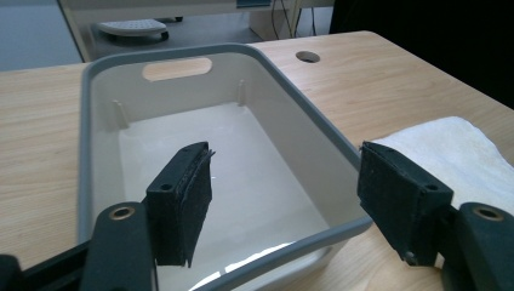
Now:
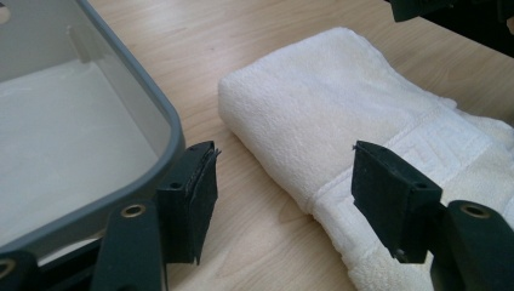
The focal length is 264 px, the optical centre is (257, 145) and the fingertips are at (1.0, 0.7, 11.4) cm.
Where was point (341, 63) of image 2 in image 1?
[460, 147]
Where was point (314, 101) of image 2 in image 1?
[450, 177]
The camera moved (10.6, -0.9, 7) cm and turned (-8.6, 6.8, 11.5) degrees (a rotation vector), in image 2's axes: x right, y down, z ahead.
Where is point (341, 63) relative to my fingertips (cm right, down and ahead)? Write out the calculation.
Same point in image 1: (460, 147)
Lens distortion: small
Corrected for the turn = (460, 147) rotated by (8.6, -6.8, -11.5) degrees = (411, 73)
Parallax in x = 411 - 341 = 70 px
Pixels from centre = 411 - 257 = 154 px
Depth = (focal length * move right - pixels from centre * move ahead) / parallax = (264 * 10.6 - 154 * 7) / 70 = (2798.4 - 1078) / 70 = 1720.4 / 70 = 24.6 cm
Right of the camera = (x - centre x) * depth / focal length = (341 - 257) * 24.6 / 264 = 7.8 cm
Down from the camera = (y - centre y) * depth / focal length = (63 - 145) * 24.6 / 264 = -7.6 cm
From the fingertips = (right, down, depth) - fingertips = (7.8, -7.6, 24.6) - (1.0, 0.7, 11.4) = (6.8, -8.3, 13.2) cm
Would closing now pinch that exact spot? no
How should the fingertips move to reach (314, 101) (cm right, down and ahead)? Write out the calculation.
Same point in image 1: (450, 177)
Lens distortion: small
Corrected for the turn = (450, 177) rotated by (8.6, -6.8, -11.5) degrees = (405, 103)
Parallax in x = 405 - 314 = 91 px
Pixels from centre = 405 - 257 = 148 px
Depth = (focal length * move right - pixels from centre * move ahead) / parallax = (264 * 10.6 - 148 * 7) / 91 = (2798.4 - 1036) / 91 = 1762.4 / 91 = 19.4 cm
Right of the camera = (x - centre x) * depth / focal length = (314 - 257) * 19.4 / 264 = 4.2 cm
Down from the camera = (y - centre y) * depth / focal length = (101 - 145) * 19.4 / 264 = -3.2 cm
From the fingertips = (right, down, depth) - fingertips = (4.2, -3.2, 19.4) - (1.0, 0.7, 11.4) = (3.2, -3.9, 8.0) cm
Would closing now pinch that exact spot? no
